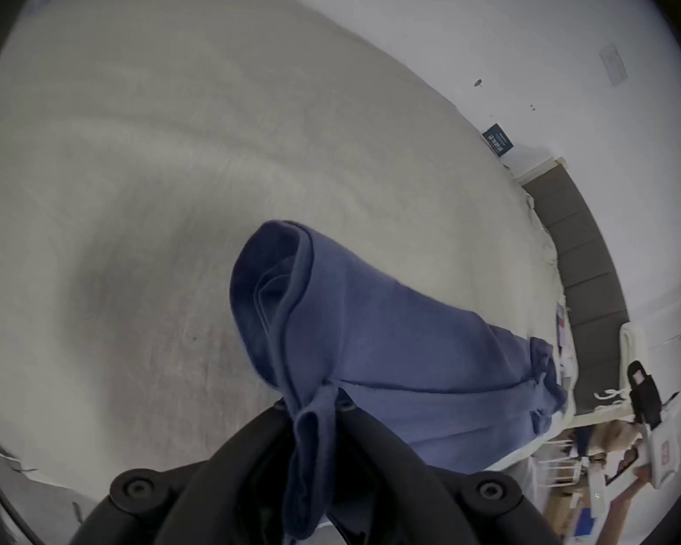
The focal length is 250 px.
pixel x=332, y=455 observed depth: 7 cm
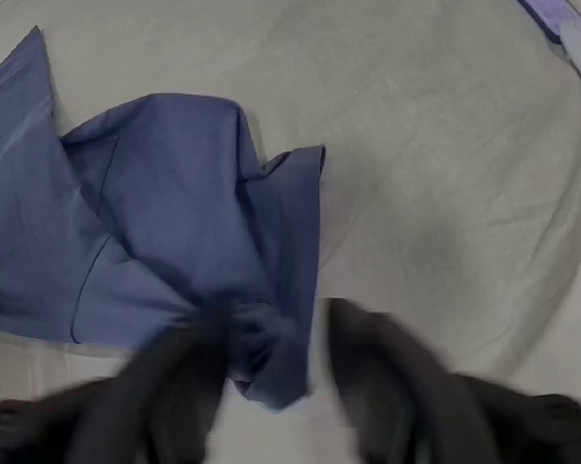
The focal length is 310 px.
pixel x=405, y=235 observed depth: 16 cm
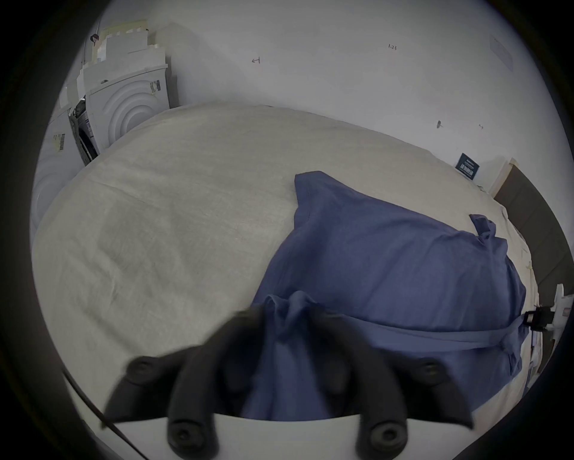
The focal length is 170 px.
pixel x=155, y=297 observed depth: 13 cm
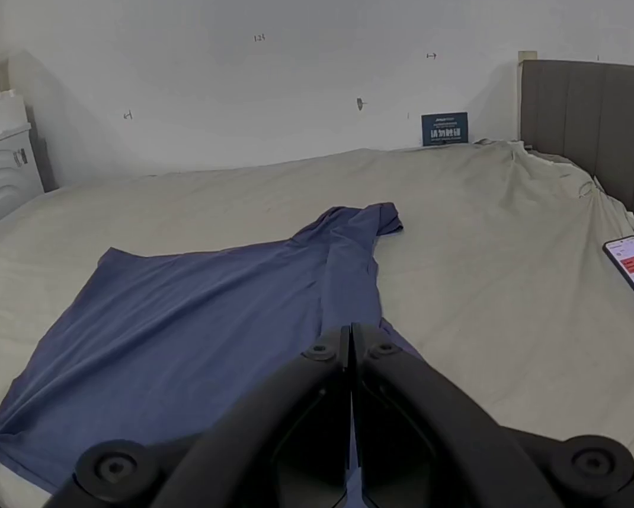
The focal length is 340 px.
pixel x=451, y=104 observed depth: 106 cm
